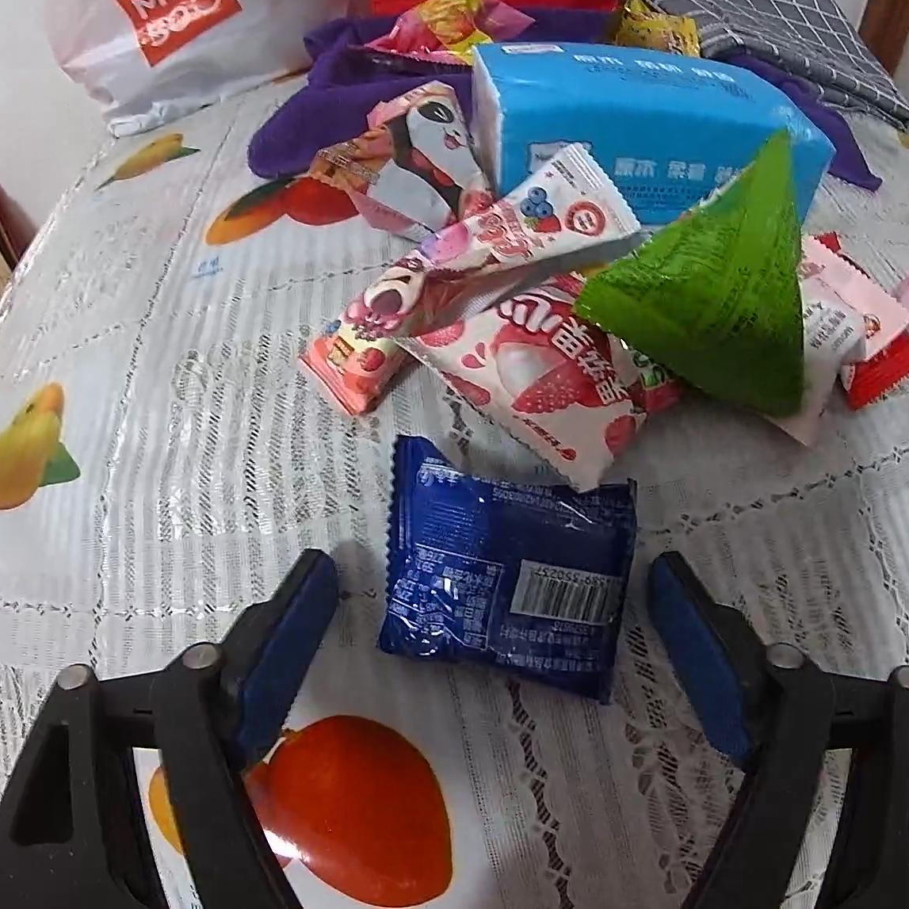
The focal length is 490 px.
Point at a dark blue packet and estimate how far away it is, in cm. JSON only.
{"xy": [510, 578], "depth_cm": 10.1}
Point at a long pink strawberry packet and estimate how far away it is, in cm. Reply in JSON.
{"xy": [568, 220], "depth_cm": 14.8}
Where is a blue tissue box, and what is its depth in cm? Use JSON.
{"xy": [674, 127], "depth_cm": 14.9}
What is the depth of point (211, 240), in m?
0.191
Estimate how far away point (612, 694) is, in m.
0.103
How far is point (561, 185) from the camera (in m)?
0.149
